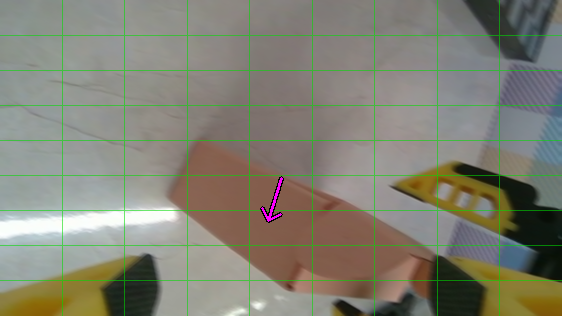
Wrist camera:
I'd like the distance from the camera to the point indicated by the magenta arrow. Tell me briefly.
Looks like 0.173 m.

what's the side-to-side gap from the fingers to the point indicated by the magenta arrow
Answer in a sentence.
It comes to 0.011 m left.

